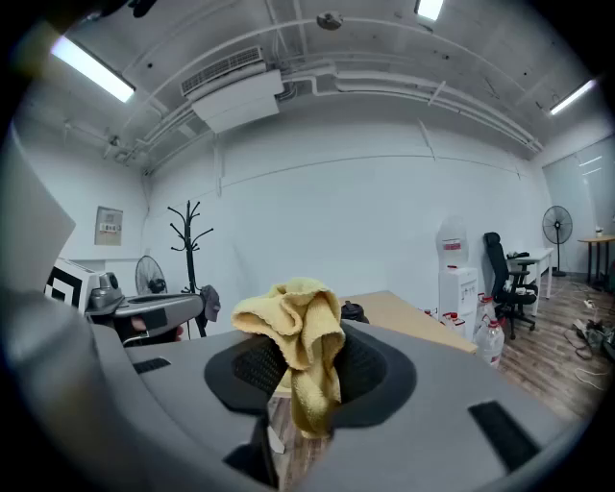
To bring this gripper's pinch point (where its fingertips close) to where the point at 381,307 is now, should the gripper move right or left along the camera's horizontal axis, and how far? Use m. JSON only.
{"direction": "right", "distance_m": 0.543}

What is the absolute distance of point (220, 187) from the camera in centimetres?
172.6

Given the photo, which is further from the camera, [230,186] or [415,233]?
[230,186]

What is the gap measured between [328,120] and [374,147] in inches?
28.75

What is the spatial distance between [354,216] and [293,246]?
70.8 cm

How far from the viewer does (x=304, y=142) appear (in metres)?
1.617

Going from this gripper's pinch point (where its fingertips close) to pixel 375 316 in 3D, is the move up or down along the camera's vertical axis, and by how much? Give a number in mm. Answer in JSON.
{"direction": "down", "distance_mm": 392}

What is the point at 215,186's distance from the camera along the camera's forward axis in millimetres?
1734

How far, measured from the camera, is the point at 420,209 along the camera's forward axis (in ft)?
4.555

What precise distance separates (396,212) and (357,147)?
90.9 centimetres

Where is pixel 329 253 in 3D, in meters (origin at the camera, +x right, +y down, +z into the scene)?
(0.208, 0.060, 1.489)

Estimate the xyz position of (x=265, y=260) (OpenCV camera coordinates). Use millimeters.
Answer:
(-472, 149, 1573)

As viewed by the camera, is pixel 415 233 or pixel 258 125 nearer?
pixel 415 233

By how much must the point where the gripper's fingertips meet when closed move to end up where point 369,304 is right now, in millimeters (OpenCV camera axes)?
(492, 402, 980)

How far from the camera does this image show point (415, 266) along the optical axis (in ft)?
4.474

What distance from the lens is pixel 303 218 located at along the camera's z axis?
154.9 centimetres

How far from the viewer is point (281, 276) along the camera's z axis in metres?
1.541

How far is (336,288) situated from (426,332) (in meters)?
0.954

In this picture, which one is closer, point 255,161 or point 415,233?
point 415,233

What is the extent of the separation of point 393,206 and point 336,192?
2.085 ft

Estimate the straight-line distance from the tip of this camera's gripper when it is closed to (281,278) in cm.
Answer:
148.8

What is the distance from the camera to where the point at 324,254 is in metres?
1.495

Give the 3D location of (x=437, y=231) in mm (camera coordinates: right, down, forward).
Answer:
(1461, -184, 1348)

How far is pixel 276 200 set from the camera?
1604 mm

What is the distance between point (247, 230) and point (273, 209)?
38.4 cm
